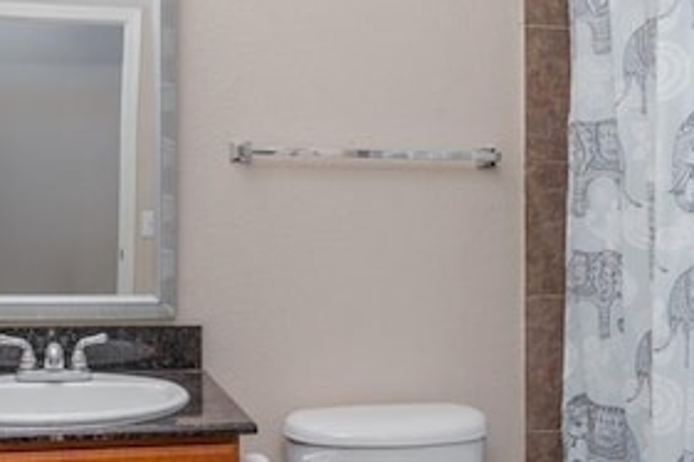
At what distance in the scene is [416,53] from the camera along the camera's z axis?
7.19ft

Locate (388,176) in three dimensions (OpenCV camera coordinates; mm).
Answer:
(95, -131, 2173)

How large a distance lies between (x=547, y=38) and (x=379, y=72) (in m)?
0.44

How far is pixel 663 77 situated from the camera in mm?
1743

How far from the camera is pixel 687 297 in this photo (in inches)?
65.9

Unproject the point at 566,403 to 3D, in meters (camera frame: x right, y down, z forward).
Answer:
(0.51, 0.40, 2.17)

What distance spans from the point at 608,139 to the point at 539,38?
0.39 metres

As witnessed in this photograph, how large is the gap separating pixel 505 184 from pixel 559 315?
0.35 m

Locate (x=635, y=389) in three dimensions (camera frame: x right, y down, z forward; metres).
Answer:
(0.59, 0.32, 1.92)

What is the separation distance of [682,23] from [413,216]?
740mm

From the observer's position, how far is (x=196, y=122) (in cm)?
203

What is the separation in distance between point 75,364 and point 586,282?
3.77 feet

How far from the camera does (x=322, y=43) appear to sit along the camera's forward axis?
6.95 feet

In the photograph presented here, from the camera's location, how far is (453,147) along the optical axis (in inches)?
87.5

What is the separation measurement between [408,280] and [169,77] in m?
0.74

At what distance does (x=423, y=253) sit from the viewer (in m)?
2.20

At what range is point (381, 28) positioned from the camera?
7.11 ft

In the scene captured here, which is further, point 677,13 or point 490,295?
point 490,295

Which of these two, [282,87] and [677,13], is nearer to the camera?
[677,13]

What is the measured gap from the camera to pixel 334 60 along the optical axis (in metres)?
2.13
